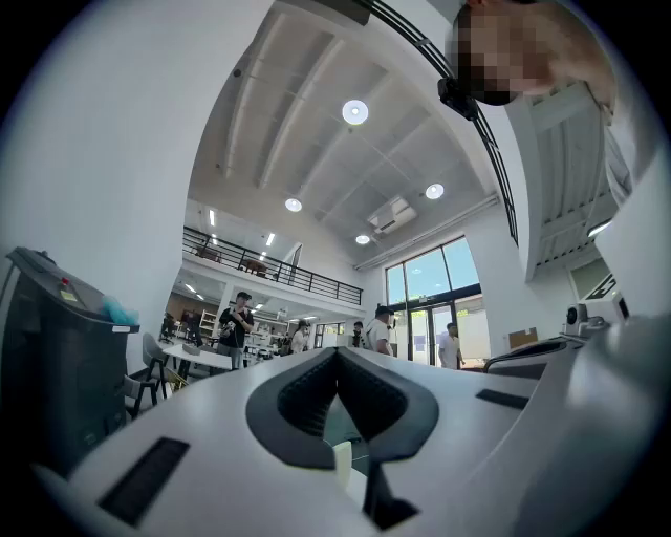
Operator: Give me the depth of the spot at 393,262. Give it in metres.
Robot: 6.212 m or so.
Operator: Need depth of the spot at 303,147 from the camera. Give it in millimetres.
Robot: 4039 mm.
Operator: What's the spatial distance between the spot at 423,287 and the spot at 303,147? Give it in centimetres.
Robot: ~606.9 cm
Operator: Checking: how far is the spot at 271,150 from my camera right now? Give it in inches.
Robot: Estimated at 156.1 in.
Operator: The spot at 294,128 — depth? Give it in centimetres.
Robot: It's roughly 354.3 cm from the lens.
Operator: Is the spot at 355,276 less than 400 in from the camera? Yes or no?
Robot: yes
